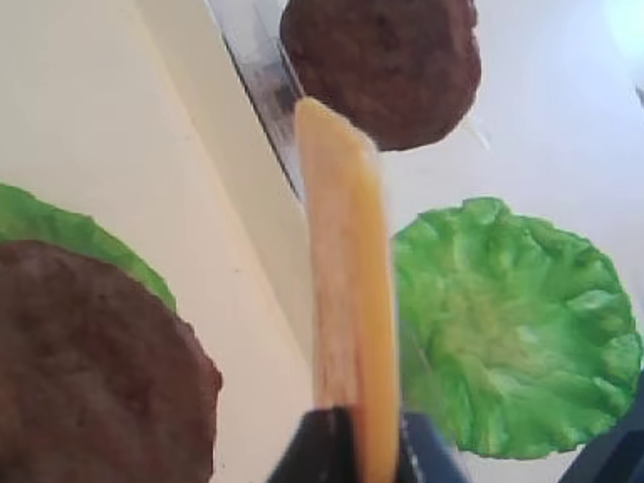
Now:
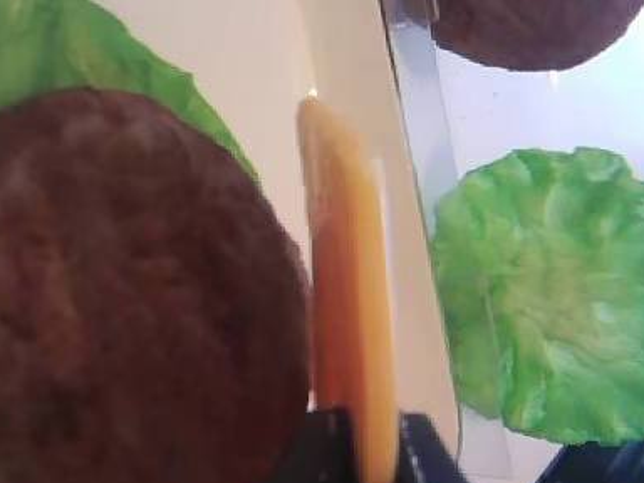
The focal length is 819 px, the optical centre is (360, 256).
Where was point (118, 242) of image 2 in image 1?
[23, 346]
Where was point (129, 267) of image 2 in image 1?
[36, 363]
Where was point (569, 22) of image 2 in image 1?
[424, 103]
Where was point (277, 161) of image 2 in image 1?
[200, 265]
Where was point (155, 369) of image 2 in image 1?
[67, 434]
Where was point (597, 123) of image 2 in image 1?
[547, 170]
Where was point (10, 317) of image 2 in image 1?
out of view
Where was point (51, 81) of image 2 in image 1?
out of view
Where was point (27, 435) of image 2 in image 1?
out of view
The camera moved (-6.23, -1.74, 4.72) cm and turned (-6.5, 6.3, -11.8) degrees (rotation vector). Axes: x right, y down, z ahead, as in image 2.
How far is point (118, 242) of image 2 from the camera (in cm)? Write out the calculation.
Match in image 1: (23, 346)
Lens distortion: small
Corrected for the turn = (23, 346) rotated by (6.5, -6.3, 11.8) degrees = (-89, 172)
Parallax in x = -89 - 118 = -207 px
Pixels from centre = -89 - 360 = -449 px
Depth = (focal length * move right - pixels from centre * move ahead) / parallax = (819 * (-6.23) - (-449) * 4.72) / (-207) = (-5102.37 - (-2119.28)) / (-207) = -2983.09 / (-207) = 14.4 cm
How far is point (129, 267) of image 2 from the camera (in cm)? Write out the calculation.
Match in image 1: (36, 363)
Lens distortion: small
Corrected for the turn = (36, 363) rotated by (6.5, -6.3, 11.8) degrees = (-78, 192)
Parallax in x = -78 - 129 = -207 px
Pixels from centre = -78 - 360 = -438 px
Depth = (focal length * move right - pixels from centre * move ahead) / parallax = (819 * (-6.23) - (-438) * 4.72) / (-207) = (-5102.37 - (-2067.36)) / (-207) = -3035.01 / (-207) = 14.7 cm
